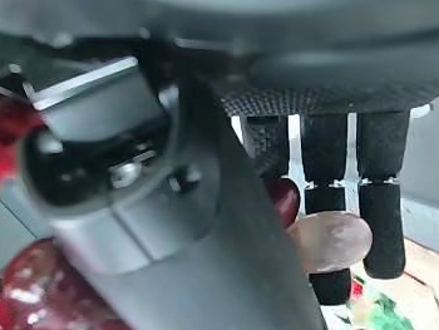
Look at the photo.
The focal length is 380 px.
> How far into the scene is the point at column 57, row 295, counting from the camera, in mm?
79
> How far into the scene is the point at column 26, row 114, counting from the camera, in mm?
98
> How far into the scene is the point at column 274, row 113, counting from the camera, in mm?
89
> How far into the scene is the point at column 389, row 143, counting from the camera, in mm?
134
> How far into the scene is the point at column 333, row 51, counting from the camera, in mm?
57
> How far into the scene is the point at column 40, row 5, counting from the camera, in mm?
53
> Let me know the depth of the point at column 270, row 249. Report lengths in mm.
67
> how far apart the point at column 270, row 249 and the point at column 26, row 114
Report lengths in mm.
67
